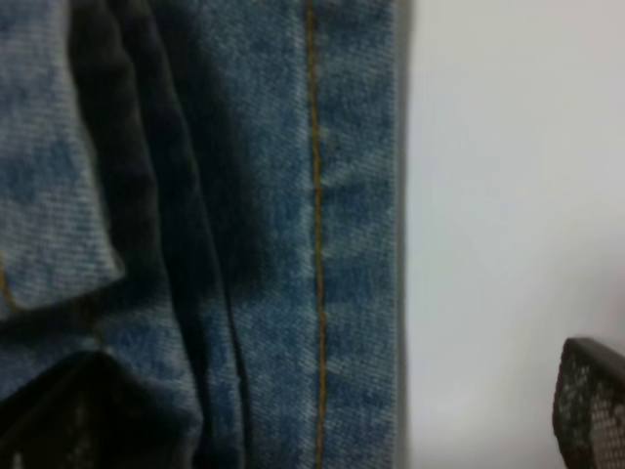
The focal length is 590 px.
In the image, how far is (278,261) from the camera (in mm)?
111

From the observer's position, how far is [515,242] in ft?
0.362

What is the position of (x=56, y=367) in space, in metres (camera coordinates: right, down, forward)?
(-0.046, 0.023, 0.106)

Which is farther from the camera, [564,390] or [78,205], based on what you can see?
[564,390]

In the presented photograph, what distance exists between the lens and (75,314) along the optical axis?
0.342 feet

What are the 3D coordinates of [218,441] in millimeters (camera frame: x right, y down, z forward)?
(-18, 39, 115)

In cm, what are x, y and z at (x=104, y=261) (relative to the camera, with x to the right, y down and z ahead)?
(-3.2, 0.4, 9.1)

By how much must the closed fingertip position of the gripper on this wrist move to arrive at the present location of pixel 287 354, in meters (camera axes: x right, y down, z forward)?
(-0.009, -0.008, -0.006)

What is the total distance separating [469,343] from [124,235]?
0.220ft

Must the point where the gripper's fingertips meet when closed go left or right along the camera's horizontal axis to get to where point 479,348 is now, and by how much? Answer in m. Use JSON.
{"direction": "right", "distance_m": 0.028}

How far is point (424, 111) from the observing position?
0.107 metres

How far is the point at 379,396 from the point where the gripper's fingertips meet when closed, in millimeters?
10

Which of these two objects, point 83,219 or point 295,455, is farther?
point 295,455

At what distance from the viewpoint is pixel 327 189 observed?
109 millimetres

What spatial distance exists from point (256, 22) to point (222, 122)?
0.018 m

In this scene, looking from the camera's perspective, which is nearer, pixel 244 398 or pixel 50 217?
pixel 50 217

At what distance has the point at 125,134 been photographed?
10.1 centimetres

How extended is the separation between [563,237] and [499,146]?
21 mm

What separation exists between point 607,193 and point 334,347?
2.27 inches

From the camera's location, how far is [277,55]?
0.106 metres

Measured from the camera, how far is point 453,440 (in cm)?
11.7

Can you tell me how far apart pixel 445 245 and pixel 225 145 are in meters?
0.045

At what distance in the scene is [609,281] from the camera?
0.362 feet
